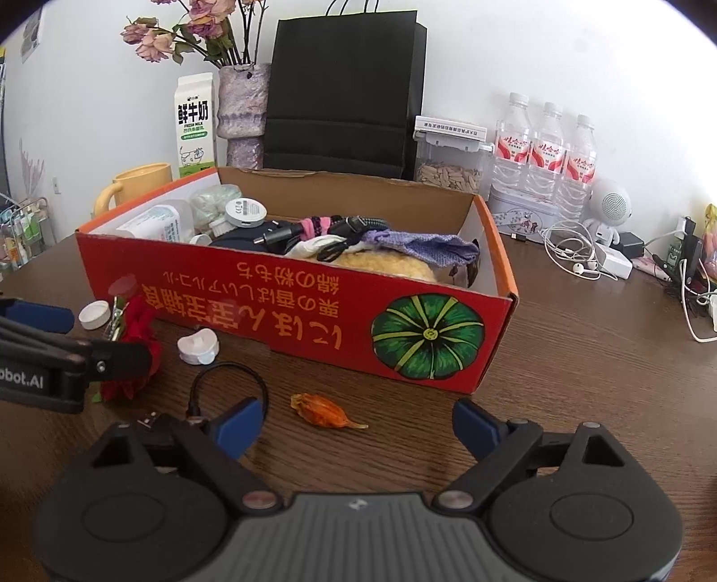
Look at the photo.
Q1. Pick the nearer of the spot at (x=508, y=255) and the spot at (x=550, y=400).
A1. the spot at (x=550, y=400)

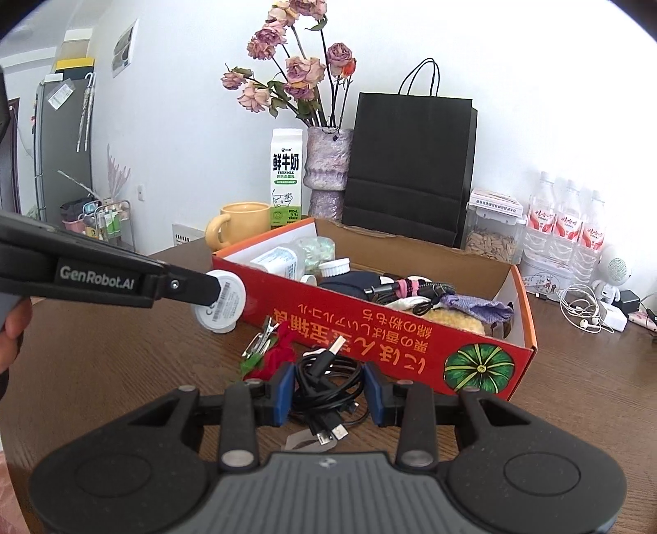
Q2. Pick the nearer of the spot at (x=138, y=107) and the spot at (x=343, y=507).
A2. the spot at (x=343, y=507)

